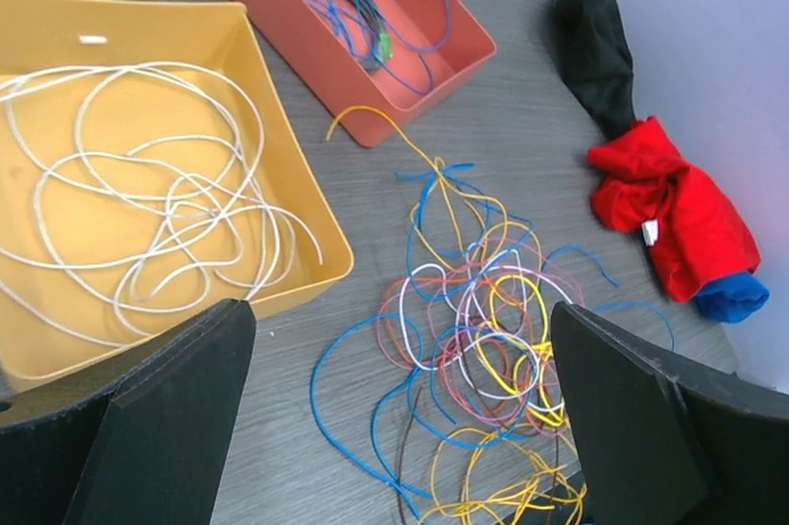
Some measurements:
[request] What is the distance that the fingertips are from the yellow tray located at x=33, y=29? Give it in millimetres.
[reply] about 284mm
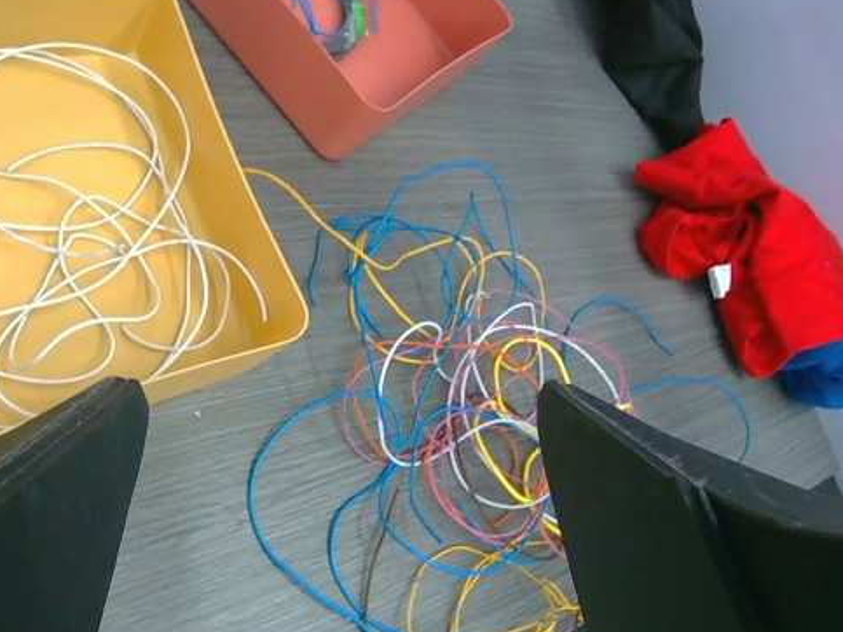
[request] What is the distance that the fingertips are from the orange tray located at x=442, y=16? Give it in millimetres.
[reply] about 449mm
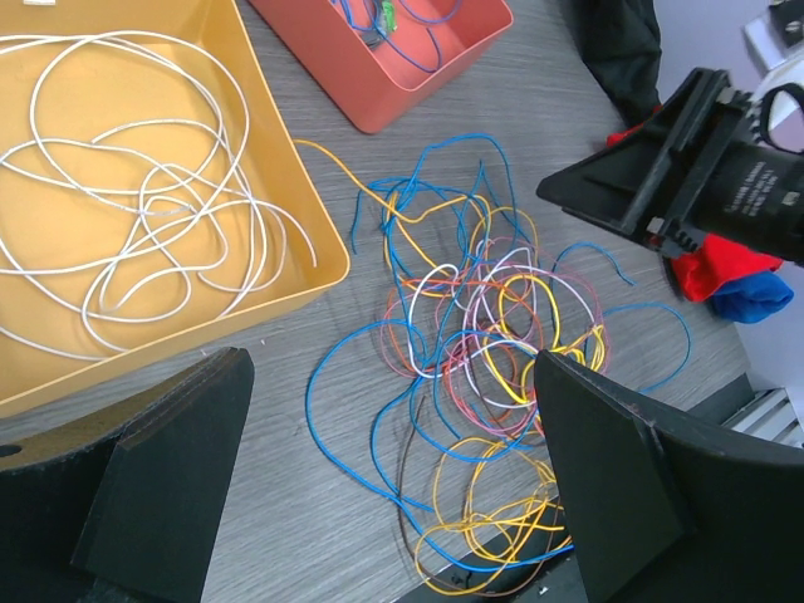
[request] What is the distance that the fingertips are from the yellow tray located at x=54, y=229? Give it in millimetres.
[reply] about 211mm
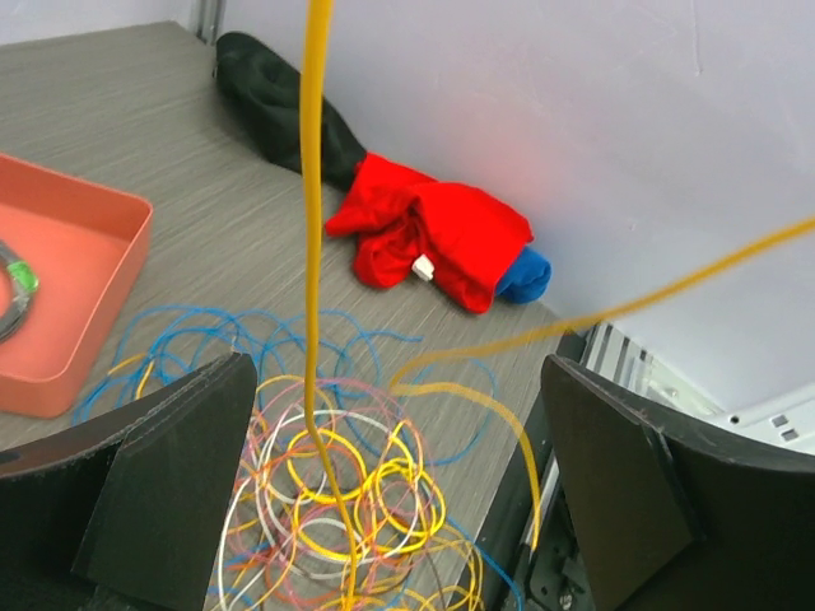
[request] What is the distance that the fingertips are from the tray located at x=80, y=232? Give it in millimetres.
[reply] about 418mm
